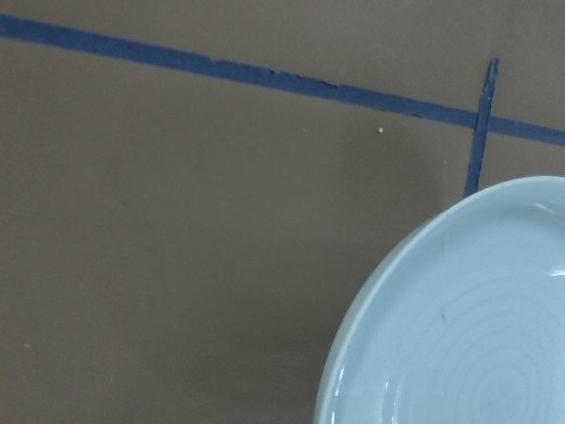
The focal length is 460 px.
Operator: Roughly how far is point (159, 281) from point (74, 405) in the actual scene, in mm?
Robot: About 69 mm, straight-line.
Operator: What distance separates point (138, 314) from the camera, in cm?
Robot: About 21.8 cm from the camera.
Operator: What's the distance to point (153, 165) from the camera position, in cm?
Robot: Depth: 21.8 cm.
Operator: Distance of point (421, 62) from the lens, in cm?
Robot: It's about 25.8 cm away.
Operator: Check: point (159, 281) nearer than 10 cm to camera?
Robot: No.
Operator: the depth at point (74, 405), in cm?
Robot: About 21.3 cm.
